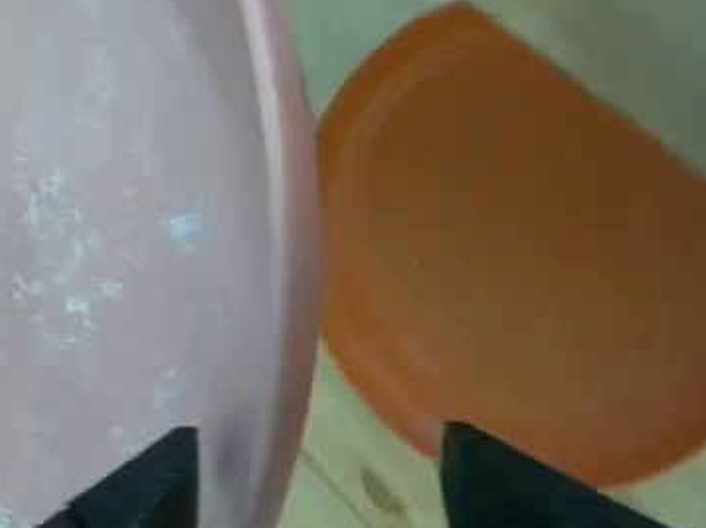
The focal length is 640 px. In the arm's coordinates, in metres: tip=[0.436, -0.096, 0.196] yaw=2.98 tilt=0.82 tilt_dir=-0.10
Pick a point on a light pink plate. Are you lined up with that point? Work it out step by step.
Light pink plate: at (58, 131)
Going straight down, the gripper lands at: (668, 258)
Gap right in the image ≈ -0.086 m
Gap up in the image ≈ 0.046 m
Image right, in the arm's axes = (cos(yaw), sin(yaw)) = (cos(2.98), sin(2.98)) = (-0.987, 0.161)
Image up, in the arm's axes = (-sin(yaw), cos(yaw)) = (-0.161, -0.987)
Move = gap right × image right + gap up × image up = -0.086 × (-0.987, 0.161) + 0.046 × (-0.161, -0.987) = (0.077, -0.059) m
Target = tip + move = (0.436, -0.096) + (0.077, -0.059) = (0.513, -0.155) m
Distance to move = √(0.077² + (-0.059)²) = 0.097 m
Lined up (within 0.02 m)? 0.097 ≥ 0.02, so no
